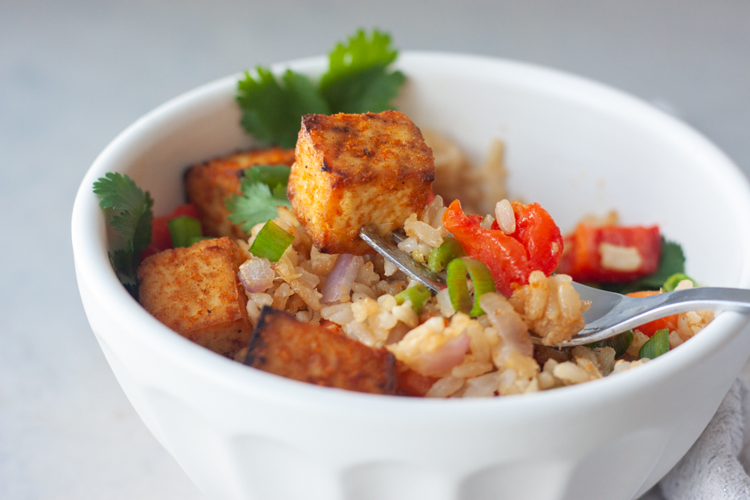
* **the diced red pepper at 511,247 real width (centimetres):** 2
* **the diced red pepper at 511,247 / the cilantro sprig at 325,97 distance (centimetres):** 9
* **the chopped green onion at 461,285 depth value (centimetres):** 19
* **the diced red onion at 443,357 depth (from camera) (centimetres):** 18
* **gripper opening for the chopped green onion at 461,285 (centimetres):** 1
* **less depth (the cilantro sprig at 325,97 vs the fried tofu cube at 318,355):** fried tofu cube
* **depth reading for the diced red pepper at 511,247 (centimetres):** 20
